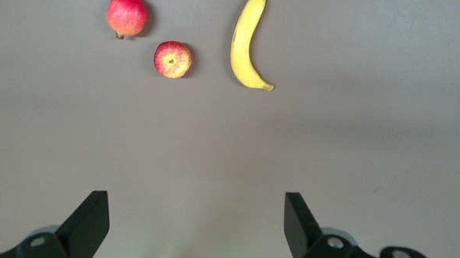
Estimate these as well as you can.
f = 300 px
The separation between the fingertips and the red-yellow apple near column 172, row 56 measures 432 millimeters.
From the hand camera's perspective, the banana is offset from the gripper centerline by 65 millimeters up.
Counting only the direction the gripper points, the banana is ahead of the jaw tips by 430 millimeters.
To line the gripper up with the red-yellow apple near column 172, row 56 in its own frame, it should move 72 millimeters left and 99 millimeters up.
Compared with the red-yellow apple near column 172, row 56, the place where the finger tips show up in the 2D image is lower.
